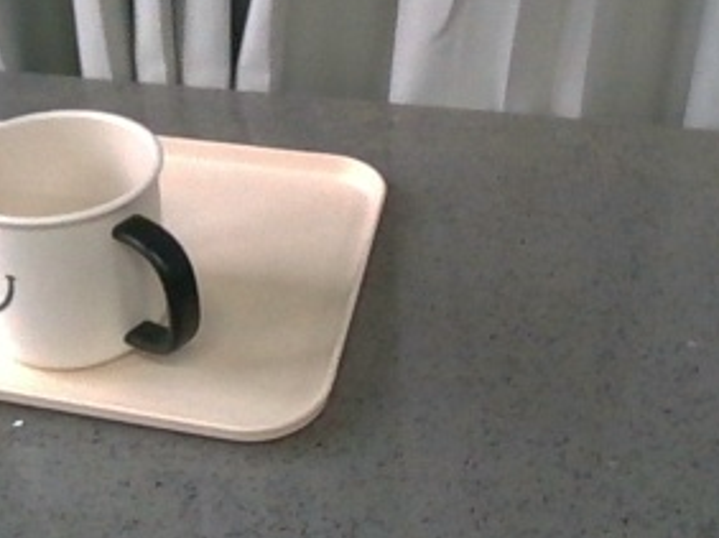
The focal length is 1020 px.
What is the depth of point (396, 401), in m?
0.444
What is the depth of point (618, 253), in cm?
53.8
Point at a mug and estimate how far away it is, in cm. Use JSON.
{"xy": [77, 269], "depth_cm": 41.7}
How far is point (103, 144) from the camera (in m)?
0.477
